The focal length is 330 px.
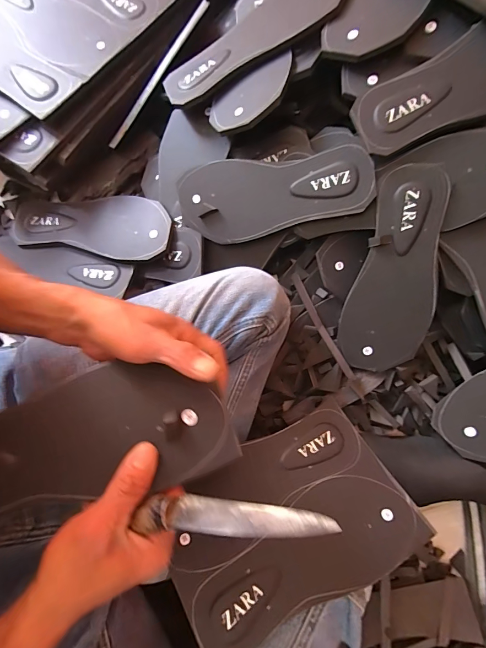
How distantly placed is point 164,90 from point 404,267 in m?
0.406

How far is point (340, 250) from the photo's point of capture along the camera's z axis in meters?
0.438

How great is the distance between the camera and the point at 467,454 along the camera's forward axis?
1.283ft

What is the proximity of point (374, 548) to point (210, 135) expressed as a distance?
0.535 meters

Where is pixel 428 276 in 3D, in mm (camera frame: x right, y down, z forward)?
(216, -55, 389)

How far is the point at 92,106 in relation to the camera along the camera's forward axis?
0.461 m

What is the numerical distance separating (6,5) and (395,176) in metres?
0.607

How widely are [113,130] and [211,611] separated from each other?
0.596 meters

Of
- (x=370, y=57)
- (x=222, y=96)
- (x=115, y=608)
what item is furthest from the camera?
(x=222, y=96)

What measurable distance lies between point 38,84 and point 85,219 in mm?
178

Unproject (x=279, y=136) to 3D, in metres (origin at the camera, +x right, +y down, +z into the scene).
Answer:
(0.049, -0.248, 0.444)

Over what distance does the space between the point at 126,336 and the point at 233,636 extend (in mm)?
309

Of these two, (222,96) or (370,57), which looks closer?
(370,57)

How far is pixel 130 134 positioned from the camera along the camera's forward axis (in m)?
0.492

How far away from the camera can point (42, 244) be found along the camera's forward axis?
49.3 cm

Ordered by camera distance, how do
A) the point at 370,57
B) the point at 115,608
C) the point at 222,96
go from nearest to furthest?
the point at 115,608
the point at 370,57
the point at 222,96

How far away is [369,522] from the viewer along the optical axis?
0.360 metres

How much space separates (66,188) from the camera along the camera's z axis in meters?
0.527

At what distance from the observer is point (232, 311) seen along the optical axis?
0.365 metres

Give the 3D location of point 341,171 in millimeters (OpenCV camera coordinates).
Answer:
(117, -180, 396)

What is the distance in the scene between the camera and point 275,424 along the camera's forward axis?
0.449 meters

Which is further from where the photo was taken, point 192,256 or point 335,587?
point 192,256

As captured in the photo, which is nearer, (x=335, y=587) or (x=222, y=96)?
(x=335, y=587)
